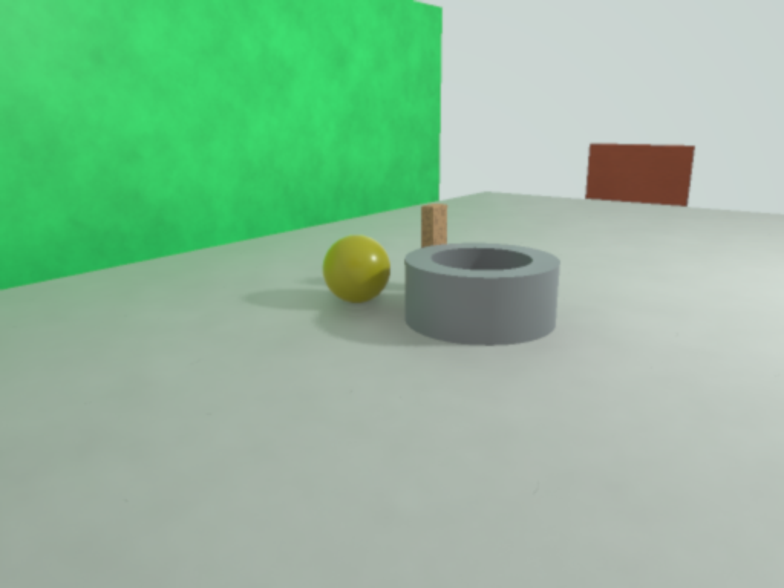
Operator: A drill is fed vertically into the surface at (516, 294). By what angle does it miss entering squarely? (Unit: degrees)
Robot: 90 deg
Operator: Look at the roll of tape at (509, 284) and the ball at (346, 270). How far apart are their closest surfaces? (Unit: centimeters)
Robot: 2.2 centimeters
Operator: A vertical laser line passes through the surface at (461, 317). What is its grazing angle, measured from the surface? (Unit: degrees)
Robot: 0 deg
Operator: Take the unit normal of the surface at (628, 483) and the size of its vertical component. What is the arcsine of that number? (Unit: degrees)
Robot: 90 deg
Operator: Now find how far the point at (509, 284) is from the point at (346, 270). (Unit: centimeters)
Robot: 13.7 centimeters
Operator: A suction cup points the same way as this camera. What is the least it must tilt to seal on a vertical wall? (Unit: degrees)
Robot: 16 deg
